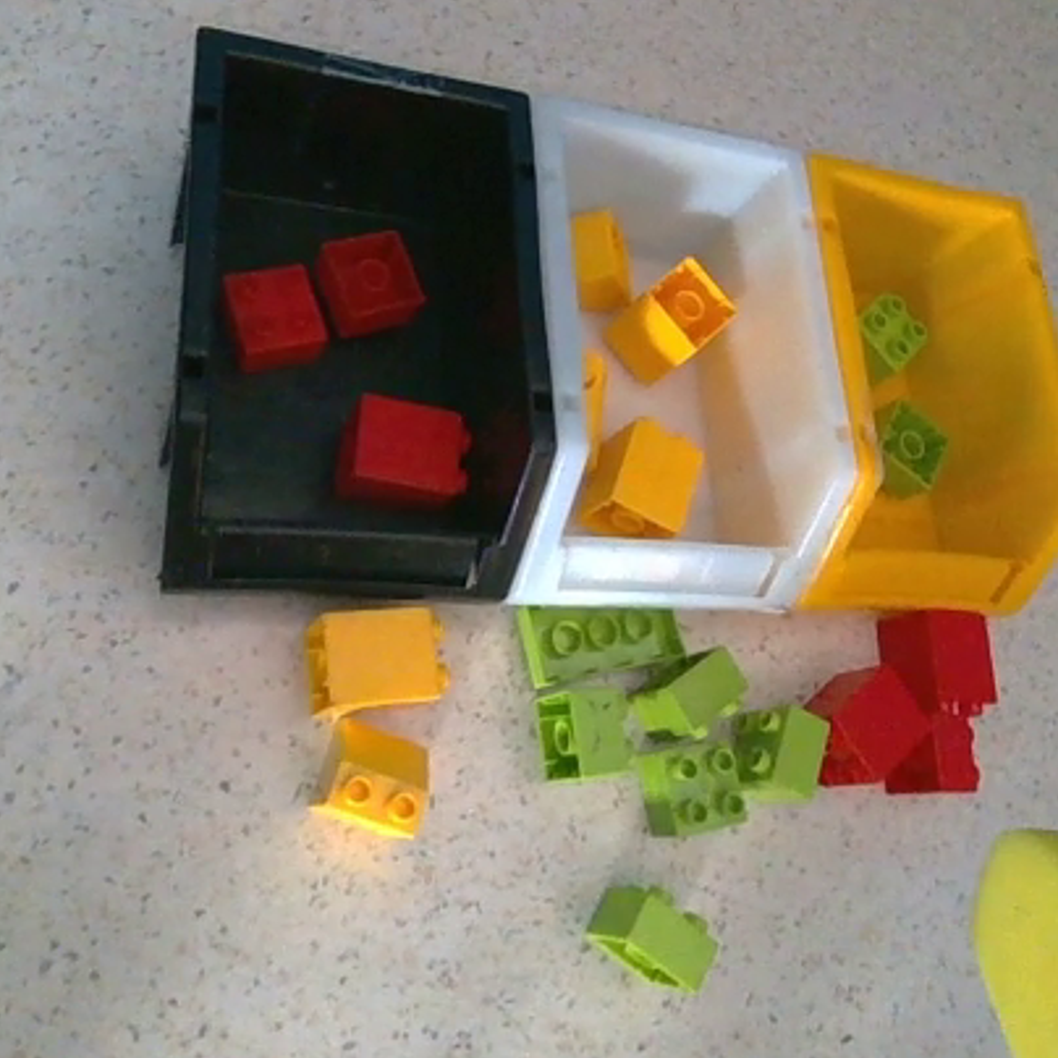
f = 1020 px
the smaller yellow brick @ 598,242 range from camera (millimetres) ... 425
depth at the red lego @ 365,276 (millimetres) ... 398
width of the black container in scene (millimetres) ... 118
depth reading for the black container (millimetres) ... 382
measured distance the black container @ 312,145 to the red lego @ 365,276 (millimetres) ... 52
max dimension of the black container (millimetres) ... 183
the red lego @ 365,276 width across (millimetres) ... 36
